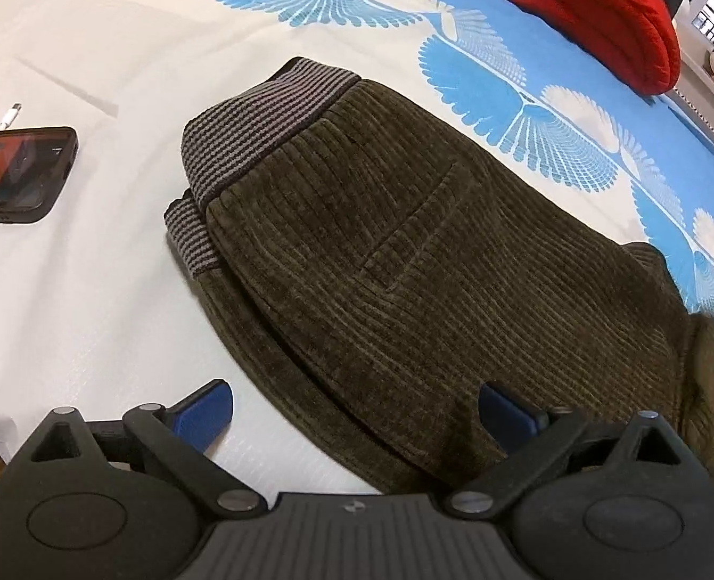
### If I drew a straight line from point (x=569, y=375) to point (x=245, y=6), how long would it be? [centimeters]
43.5

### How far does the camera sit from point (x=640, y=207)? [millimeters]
365

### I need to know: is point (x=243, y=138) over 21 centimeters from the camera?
nope

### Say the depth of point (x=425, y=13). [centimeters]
41.4

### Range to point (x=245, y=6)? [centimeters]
32.0

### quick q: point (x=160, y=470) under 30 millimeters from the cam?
nope

